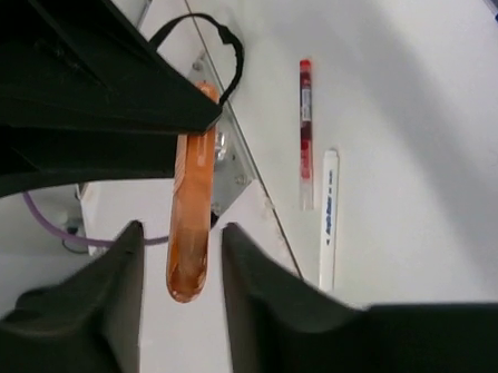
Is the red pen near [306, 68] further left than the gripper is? No
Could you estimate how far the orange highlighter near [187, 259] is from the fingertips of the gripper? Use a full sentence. Distance from the claw tips to the orange highlighter is estimated at 0.8 in.
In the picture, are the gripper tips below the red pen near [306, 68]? Yes.
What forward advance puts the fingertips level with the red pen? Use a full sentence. For the fingertips to be even with the red pen, the arm must advance 10.0 in.
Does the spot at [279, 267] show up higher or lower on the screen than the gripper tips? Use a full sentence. In the 2D image, the spot at [279, 267] appears lower than the gripper tips.
